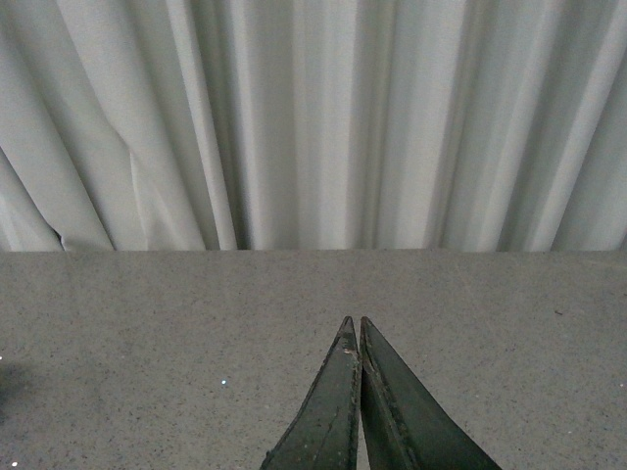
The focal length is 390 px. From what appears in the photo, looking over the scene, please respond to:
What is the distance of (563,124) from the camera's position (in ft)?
1.93

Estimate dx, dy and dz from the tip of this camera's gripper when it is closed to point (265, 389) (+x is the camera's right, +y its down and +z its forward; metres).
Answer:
(-0.061, 0.140, 0.323)

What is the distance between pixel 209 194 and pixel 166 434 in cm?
35.8

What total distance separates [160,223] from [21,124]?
0.23 meters

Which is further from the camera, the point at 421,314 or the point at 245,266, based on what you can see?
the point at 245,266

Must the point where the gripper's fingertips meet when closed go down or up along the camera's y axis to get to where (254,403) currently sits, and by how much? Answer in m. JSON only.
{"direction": "down", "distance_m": 0.149}

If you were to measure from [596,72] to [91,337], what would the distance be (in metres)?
0.75

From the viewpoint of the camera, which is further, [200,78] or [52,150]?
[52,150]

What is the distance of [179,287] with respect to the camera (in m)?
0.58

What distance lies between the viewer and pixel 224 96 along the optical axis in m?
0.57

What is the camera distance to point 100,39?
0.47 meters

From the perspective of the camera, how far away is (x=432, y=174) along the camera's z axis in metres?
0.60

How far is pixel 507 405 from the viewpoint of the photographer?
1.328 feet

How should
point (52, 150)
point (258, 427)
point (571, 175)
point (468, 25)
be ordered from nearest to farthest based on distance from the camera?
point (258, 427)
point (468, 25)
point (52, 150)
point (571, 175)

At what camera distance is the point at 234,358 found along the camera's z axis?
0.46 meters

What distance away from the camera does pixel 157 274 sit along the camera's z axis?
60.2cm

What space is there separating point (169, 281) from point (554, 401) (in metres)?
0.52

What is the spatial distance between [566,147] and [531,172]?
6.8 centimetres

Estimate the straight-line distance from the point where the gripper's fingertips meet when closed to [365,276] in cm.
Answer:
50.9

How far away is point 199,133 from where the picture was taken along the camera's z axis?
1.813 ft

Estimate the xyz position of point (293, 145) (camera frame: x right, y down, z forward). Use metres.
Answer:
(-0.034, -0.154, 0.638)

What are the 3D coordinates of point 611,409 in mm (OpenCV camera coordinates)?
(308, 176, 400)

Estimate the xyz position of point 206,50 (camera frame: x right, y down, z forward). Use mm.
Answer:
(-148, -260, 533)

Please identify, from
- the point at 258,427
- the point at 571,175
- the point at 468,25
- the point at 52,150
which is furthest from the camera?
the point at 571,175

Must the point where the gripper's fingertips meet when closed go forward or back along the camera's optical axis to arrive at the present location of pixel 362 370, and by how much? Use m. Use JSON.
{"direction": "back", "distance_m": 0.018}

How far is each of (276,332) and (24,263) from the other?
44.9 cm

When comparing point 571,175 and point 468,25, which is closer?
point 468,25
